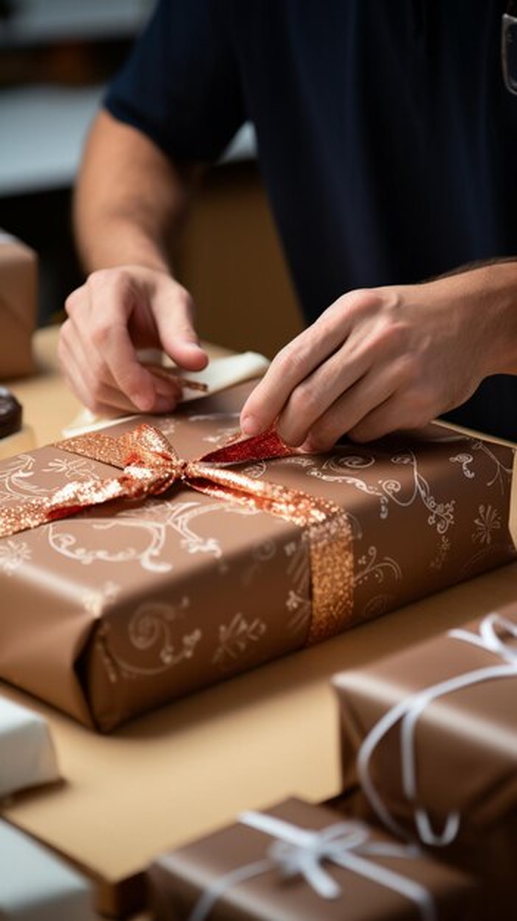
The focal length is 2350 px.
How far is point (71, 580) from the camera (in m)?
1.382
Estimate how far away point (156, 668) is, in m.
1.389
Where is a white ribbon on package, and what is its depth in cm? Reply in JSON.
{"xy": [310, 862], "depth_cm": 117.2}
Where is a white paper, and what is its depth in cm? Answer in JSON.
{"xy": [208, 377], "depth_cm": 174.7}
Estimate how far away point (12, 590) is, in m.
1.408
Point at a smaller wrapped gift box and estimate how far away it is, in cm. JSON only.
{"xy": [305, 873], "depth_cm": 116.8}
